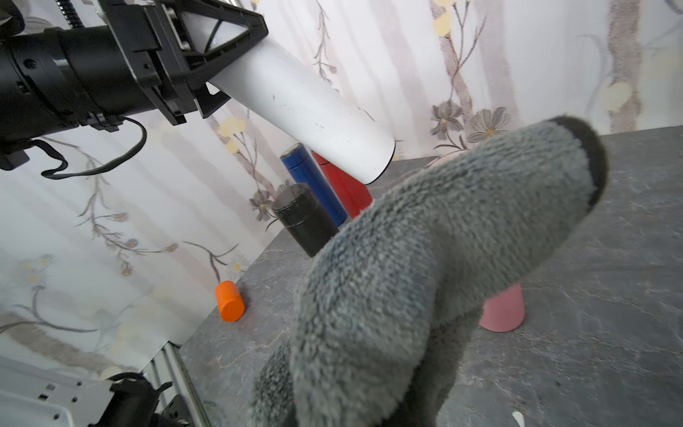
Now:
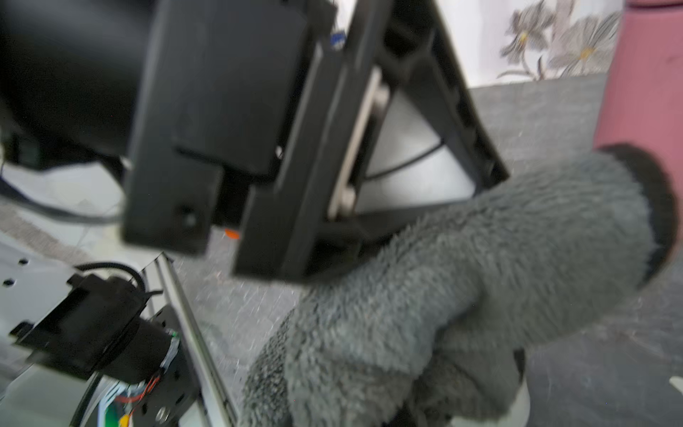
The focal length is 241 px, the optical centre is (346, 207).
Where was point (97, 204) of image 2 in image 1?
[111, 310]
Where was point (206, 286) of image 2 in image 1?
[210, 371]
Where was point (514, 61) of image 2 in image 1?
[442, 137]
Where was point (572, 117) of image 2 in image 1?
hidden
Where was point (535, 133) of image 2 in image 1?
hidden
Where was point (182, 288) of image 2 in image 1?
[189, 375]
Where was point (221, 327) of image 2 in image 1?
[224, 410]
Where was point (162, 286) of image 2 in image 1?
[172, 377]
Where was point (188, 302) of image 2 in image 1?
[194, 389]
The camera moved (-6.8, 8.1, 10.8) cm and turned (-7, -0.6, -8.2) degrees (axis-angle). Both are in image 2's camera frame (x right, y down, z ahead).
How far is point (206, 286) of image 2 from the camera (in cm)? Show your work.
Match in image 1: (210, 371)
Lens distortion: small, but non-square pixels can throw off triangulation
Estimated depth: about 43.6 cm
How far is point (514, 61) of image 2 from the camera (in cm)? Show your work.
Match in image 1: (442, 137)
Lens distortion: small, but non-square pixels can throw off triangulation
Estimated depth: about 52.0 cm
